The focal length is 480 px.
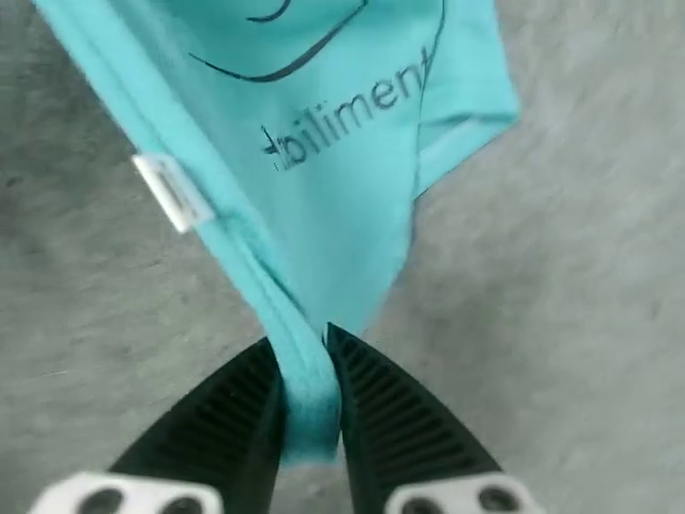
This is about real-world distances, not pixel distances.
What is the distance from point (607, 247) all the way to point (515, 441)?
137mm

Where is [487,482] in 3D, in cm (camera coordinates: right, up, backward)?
(2.1, -3.5, -7.6)

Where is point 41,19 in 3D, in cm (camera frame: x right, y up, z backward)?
(-12.8, 9.8, -19.7)

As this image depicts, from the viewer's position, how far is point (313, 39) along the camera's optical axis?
0.207 metres

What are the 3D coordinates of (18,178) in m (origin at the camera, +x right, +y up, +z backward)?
(-0.145, 0.034, -0.210)

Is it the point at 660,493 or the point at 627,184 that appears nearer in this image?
the point at 627,184

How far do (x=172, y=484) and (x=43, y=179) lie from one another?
7.40 inches

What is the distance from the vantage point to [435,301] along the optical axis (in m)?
0.275

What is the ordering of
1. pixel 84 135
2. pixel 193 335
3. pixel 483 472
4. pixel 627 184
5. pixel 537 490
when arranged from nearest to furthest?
pixel 483 472, pixel 84 135, pixel 193 335, pixel 627 184, pixel 537 490

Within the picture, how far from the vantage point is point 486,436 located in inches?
12.21

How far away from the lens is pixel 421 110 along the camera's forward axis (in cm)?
22.6

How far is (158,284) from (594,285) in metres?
0.252

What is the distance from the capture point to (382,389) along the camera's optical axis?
4.21 inches

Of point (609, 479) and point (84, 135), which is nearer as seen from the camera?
point (84, 135)

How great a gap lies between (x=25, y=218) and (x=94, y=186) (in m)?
0.033

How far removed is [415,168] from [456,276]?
74 mm

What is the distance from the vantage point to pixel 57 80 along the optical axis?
204mm

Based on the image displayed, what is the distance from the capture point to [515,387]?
30.5 cm

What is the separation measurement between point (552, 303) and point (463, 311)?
0.059 metres

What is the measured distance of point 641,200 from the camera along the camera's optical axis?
0.959ft

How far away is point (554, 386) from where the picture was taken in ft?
1.026

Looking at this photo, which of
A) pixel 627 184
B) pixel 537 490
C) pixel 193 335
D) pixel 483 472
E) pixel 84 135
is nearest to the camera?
pixel 483 472

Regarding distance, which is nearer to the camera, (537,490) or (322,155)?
(322,155)
